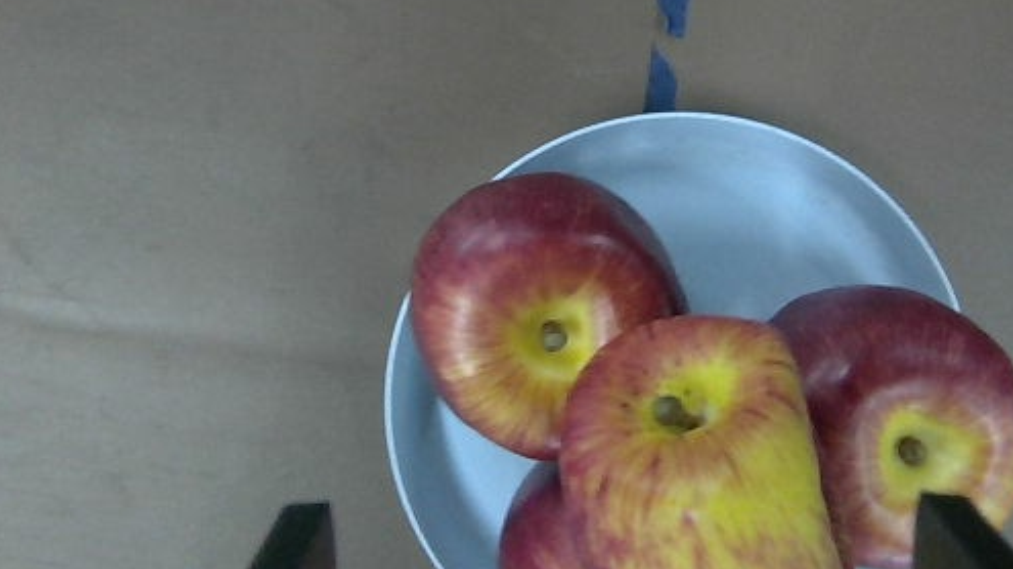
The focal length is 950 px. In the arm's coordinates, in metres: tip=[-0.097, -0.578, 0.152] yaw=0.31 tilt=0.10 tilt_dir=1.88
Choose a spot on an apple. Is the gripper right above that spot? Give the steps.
Apple: pixel (688, 461)
Spot straight below the gripper: (609, 471)
Offset right in the image ≈ 0.016 m
Offset up in the image ≈ 0.003 m
Image right, in the arm's axes = (cos(yaw), sin(yaw)) = (cos(0.31), sin(0.31)) = (0.952, 0.305)
Image up, in the arm's axes = (-sin(yaw), cos(yaw)) = (-0.305, 0.952)
Move = offset right * image right + offset up * image up = 0.016 * (0.952, 0.305) + 0.003 * (-0.305, 0.952) = (0.014, 0.008) m
Target = tip + move = (-0.097, -0.578) + (0.014, 0.008) = (-0.083, -0.570) m
Length of the move = sqrt(0.014^2 + 0.008^2) = 0.016 m
Lined up (within 0.02 m)? 0.016 < 0.02, so yes
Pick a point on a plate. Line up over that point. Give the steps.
Plate: pixel (764, 220)
Spot straight below the gripper: (609, 471)
Offset right in the image ≈ 0.057 m
Offset up in the image ≈ 0.046 m
Image right, in the arm's axes = (cos(yaw), sin(yaw)) = (cos(0.31), sin(0.31)) = (0.952, 0.305)
Image up, in the arm's axes = (-sin(yaw), cos(yaw)) = (-0.305, 0.952)
Move = offset right * image right + offset up * image up = 0.057 * (0.952, 0.305) + 0.046 * (-0.305, 0.952) = (0.040, 0.061) m
Target = tip + move = (-0.097, -0.578) + (0.040, 0.061) = (-0.057, -0.517) m
Length of the move = sqrt(0.040^2 + 0.061^2) = 0.073 m
Lined up before the move (within 0.02 m)? 0.073 >= 0.02, so no
